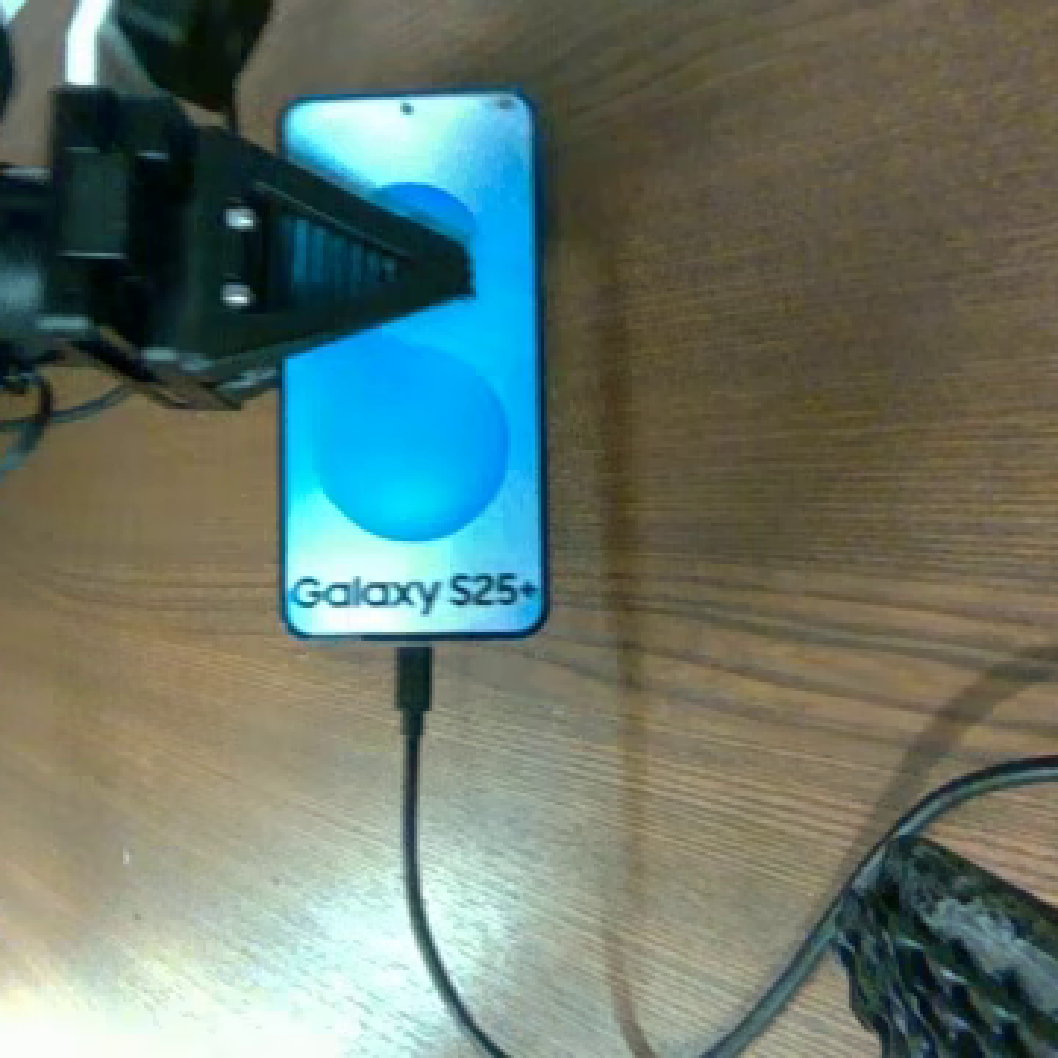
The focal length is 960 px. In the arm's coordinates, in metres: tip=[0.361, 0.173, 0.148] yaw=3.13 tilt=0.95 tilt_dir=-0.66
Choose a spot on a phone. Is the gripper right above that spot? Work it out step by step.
Phone: pixel (433, 160)
Going straight down, the gripper lands at: (980, 736)
Offset right in the image ≈ -0.097 m
Offset up in the image ≈ 0.137 m
Image right, in the arm's axes = (cos(yaw), sin(yaw)) = (cos(3.13), sin(3.13)) = (-1.000, 0.012)
Image up, in the arm's axes = (-sin(yaw), cos(yaw)) = (-0.012, -1.000)
Move = offset right * image right + offset up * image up = -0.097 * (-1.000, 0.012) + 0.137 * (-0.012, -1.000) = (0.095, -0.138) m
New position = tip + move = (0.361, 0.173) + (0.095, -0.138) = (0.456, 0.035) m
Length of the move = sqrt(0.095^2 + (-0.138)^2) = 0.168 m
Lined up (within 0.02 m)? 0.168 >= 0.02, so no
